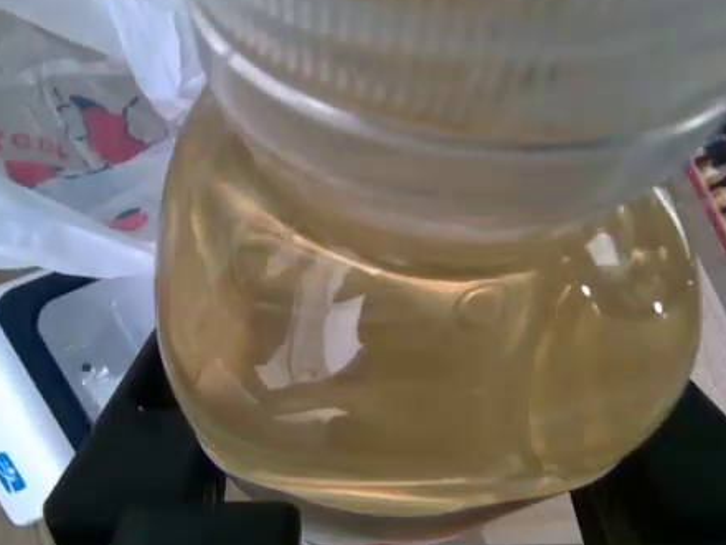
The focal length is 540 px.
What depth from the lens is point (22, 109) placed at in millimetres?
295

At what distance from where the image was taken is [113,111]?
1.137ft

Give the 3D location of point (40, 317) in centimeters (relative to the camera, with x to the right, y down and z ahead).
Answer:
(-12.2, 1.7, 19.3)

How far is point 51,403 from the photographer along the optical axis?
18.4 centimetres

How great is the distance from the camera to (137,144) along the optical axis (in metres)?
0.35

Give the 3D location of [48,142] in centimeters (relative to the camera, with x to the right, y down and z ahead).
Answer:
(-18.8, -7.7, 30.5)

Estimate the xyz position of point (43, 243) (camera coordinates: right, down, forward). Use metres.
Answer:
(-0.108, -0.010, 0.173)

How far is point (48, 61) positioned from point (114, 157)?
0.07 meters

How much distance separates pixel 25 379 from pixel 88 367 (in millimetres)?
24

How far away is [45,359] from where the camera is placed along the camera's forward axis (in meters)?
0.19

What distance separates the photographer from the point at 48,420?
184 mm

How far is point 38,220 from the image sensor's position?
170mm

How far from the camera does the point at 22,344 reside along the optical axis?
0.608 ft

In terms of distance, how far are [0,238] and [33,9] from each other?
21.8 cm

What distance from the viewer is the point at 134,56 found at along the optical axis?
347 millimetres
